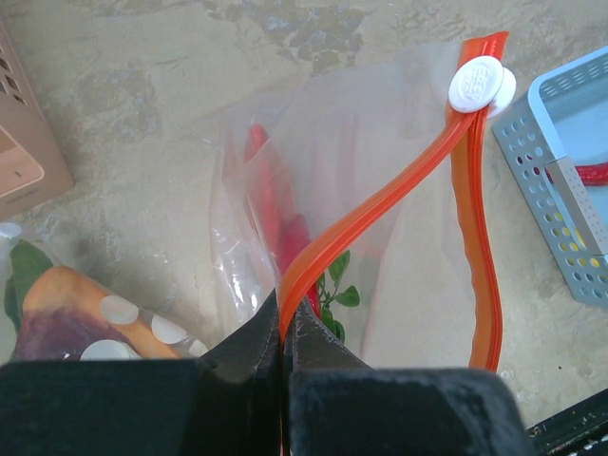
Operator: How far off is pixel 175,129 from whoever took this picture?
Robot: 36.1 centimeters.
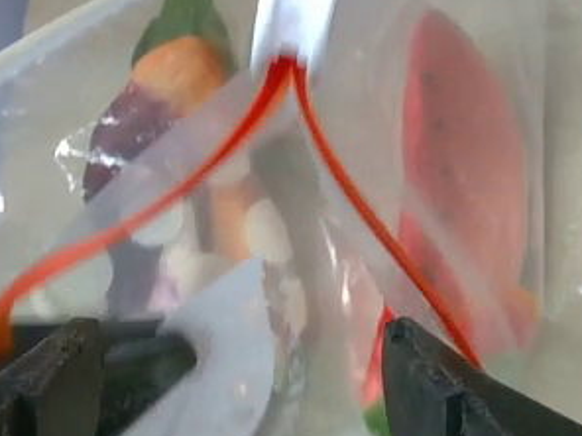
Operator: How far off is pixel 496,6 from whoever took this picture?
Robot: 34.3 centimeters.
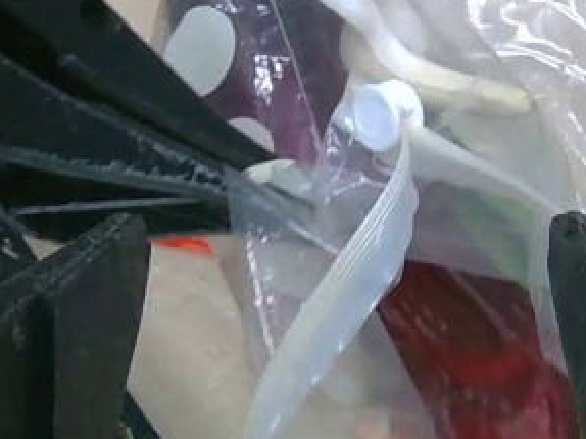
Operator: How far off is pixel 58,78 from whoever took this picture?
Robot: 17.2 centimeters.
